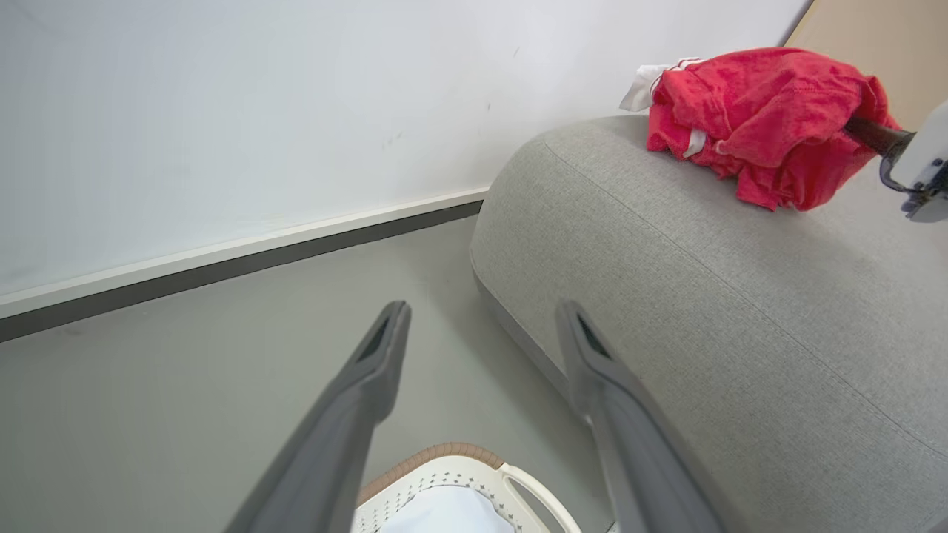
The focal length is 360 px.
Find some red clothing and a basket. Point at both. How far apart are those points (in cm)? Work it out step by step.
Red clothing: at (755, 110), depth ≈ 33.9 cm
Basket: at (460, 474), depth ≈ 36.1 cm
Offset in the image plane ≈ 46.0 cm
Depth offset = 36.1 - 33.9 = 2.2 cm
Straight-line distance = √(offset in the image plane² + depth offset²) = √(46.0² + 2.2²) = 46.1 cm
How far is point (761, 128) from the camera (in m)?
0.325
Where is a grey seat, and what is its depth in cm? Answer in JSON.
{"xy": [703, 296], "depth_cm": 33.5}
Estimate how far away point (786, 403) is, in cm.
29.8
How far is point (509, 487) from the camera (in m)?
0.341
